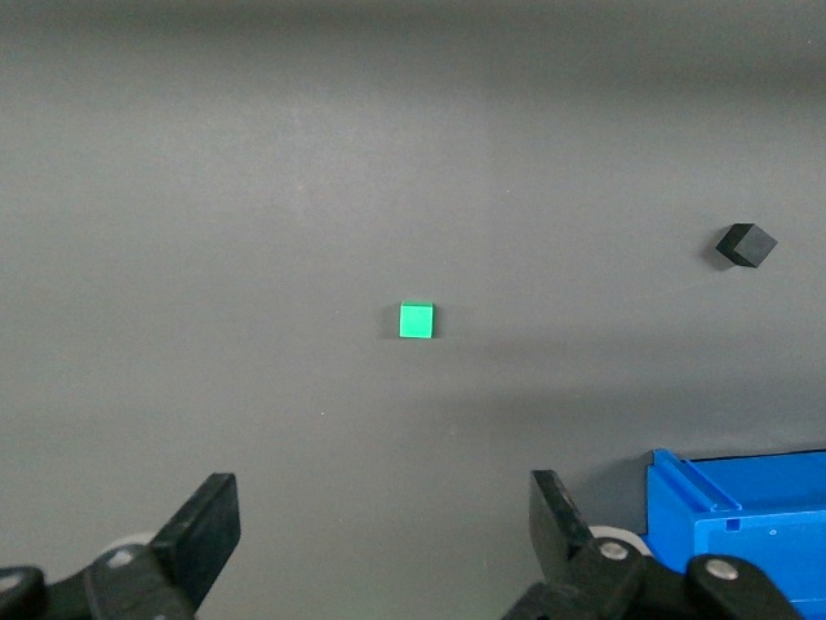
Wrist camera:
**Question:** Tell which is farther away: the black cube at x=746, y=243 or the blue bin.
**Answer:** the black cube

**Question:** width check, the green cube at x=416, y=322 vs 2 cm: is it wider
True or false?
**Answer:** true

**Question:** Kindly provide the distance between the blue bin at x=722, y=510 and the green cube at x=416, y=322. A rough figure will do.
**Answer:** 35 cm

